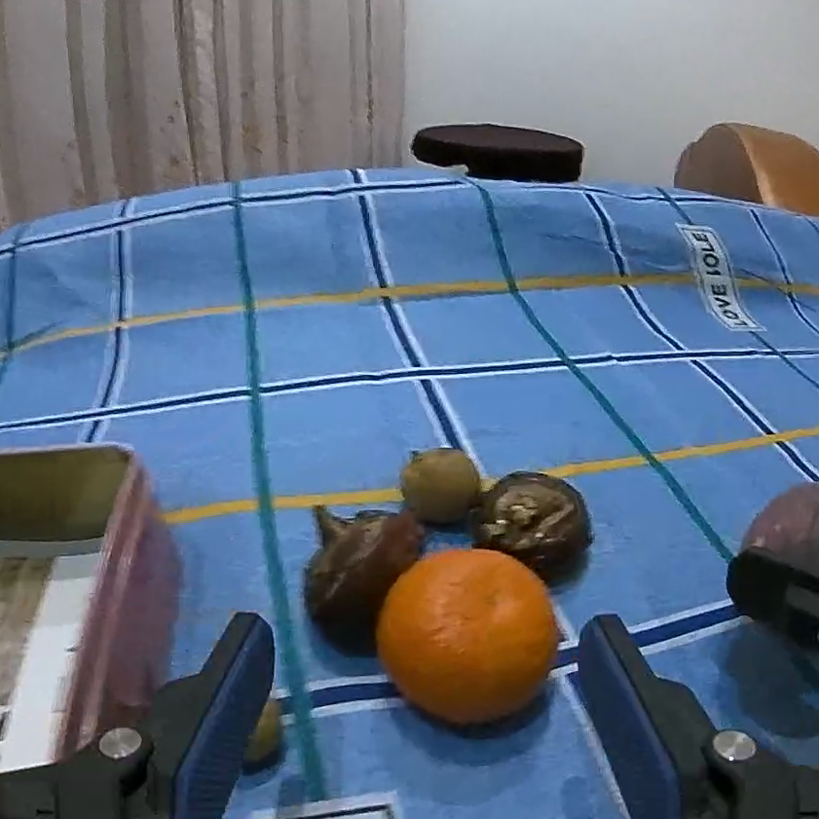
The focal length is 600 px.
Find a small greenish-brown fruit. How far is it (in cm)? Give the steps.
Pixel: (438, 483)
Edges: (399, 487), (482, 487)
Size in the image = 482 - 399 = 83 px
Real size ≈ 2.8 cm
Distance = focal length × real size / size in the image = 600 × 2.8 / 83 = 20.2 cm
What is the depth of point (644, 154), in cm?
213.9
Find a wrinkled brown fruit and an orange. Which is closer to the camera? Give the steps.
Wrinkled brown fruit: pixel (531, 522), depth ≈ 18.4 cm
Orange: pixel (467, 634), depth ≈ 13.9 cm
Depths: 13.9 < 18.4
Closer to the camera: orange
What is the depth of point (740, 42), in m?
1.673
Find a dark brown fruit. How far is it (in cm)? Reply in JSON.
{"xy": [360, 569], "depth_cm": 15.8}
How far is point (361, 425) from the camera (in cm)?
25.2
